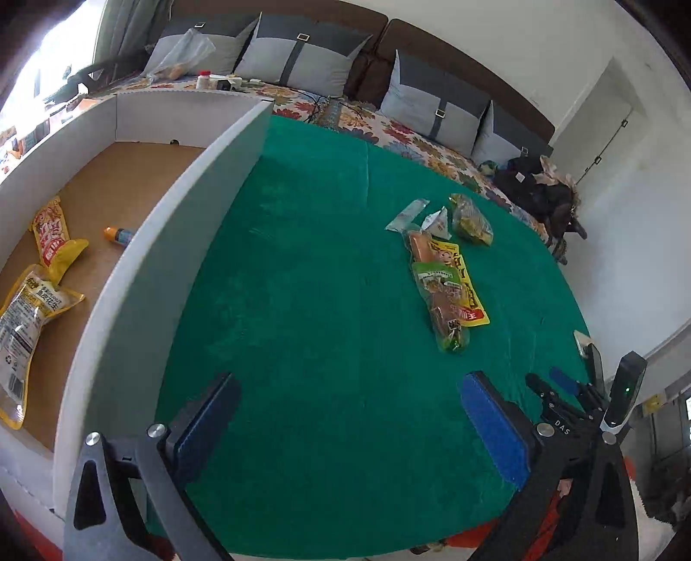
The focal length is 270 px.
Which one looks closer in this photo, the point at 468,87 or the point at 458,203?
the point at 458,203

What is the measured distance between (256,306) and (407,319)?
15.9 cm

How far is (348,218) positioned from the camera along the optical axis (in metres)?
0.349

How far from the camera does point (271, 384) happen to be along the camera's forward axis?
19.6 cm

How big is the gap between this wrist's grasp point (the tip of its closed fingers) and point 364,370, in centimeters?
10.8

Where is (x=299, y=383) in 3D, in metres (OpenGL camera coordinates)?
(-0.040, -0.070, -0.205)

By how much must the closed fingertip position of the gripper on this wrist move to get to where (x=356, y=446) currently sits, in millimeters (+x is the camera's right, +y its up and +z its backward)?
(6, -85, -59)

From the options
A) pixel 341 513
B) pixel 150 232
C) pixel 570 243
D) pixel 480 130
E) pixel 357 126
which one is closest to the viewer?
pixel 150 232

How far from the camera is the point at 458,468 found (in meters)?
0.203

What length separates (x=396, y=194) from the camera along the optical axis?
1.452ft

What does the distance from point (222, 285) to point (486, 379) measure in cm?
22.2

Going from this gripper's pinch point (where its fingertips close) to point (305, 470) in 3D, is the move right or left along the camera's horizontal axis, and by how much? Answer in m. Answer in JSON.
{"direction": "left", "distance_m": 0.032}

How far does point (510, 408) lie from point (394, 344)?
185 mm

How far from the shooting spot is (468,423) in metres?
0.237

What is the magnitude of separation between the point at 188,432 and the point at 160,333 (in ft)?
0.371

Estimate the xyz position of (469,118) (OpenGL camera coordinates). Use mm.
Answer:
(630, 936, -1057)

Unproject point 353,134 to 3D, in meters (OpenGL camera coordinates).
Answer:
(0.014, 0.533, -0.759)

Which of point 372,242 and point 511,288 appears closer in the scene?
point 372,242

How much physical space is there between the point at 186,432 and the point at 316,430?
140 mm

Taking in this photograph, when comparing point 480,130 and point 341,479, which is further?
point 480,130

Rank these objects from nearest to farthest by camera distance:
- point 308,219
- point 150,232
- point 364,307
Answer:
point 150,232 < point 364,307 < point 308,219

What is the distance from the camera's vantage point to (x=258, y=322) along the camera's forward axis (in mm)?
221

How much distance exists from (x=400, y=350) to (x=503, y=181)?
4.162 ft

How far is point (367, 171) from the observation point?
46.0 cm

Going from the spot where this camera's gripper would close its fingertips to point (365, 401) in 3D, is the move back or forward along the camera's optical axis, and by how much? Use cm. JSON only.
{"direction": "forward", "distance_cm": 8.5}

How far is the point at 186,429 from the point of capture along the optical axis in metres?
0.065

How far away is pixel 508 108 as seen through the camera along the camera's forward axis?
1.057 meters
